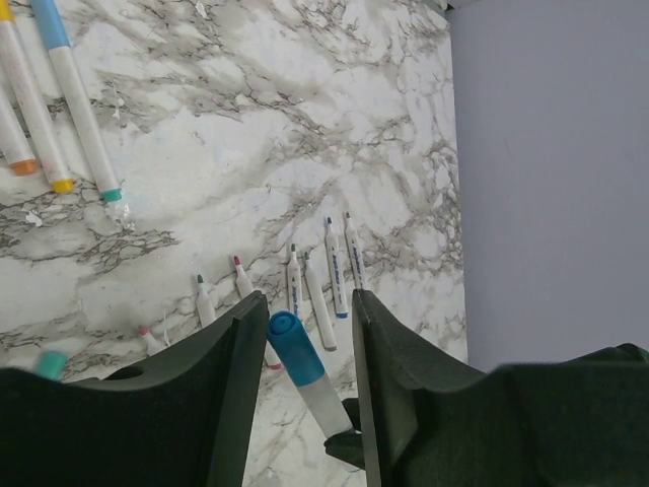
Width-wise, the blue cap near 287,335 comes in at 12 millimeters.
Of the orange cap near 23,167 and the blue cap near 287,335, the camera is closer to the blue cap.
